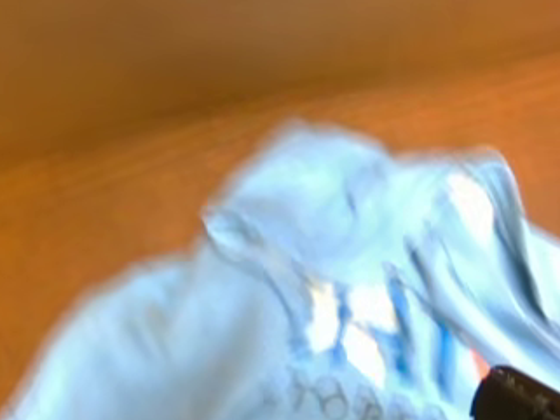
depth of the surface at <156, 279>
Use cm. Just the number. 31.3
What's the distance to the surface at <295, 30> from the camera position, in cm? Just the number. 27.1
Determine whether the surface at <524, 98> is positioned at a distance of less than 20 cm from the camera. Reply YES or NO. NO
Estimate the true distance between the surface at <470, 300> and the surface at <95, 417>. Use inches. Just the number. 8.0
